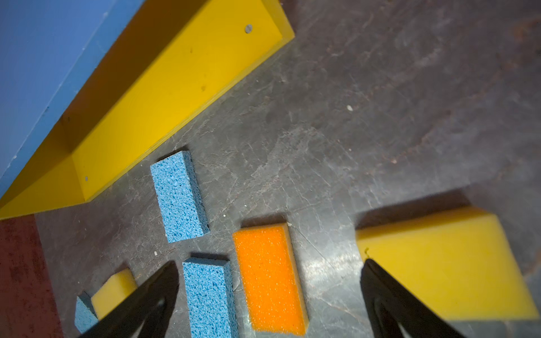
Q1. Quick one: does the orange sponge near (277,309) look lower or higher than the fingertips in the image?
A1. lower

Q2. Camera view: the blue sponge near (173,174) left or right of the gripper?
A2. left

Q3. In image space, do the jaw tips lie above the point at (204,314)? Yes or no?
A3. yes

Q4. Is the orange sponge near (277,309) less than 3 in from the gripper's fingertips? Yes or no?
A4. no

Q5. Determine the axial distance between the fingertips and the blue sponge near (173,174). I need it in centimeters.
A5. about 18.8 cm

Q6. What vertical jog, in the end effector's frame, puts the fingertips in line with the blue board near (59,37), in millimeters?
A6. up 104 mm

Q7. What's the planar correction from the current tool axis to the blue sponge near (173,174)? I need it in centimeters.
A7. left 13.6 cm, down 5.3 cm

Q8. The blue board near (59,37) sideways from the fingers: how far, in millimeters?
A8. left 154 mm

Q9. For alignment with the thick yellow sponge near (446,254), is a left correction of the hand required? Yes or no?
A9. no

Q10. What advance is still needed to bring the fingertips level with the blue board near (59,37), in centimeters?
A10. about 10.8 cm

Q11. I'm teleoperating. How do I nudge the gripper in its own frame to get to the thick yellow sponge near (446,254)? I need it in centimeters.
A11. right 14.2 cm, down 3.8 cm, forward 4.0 cm

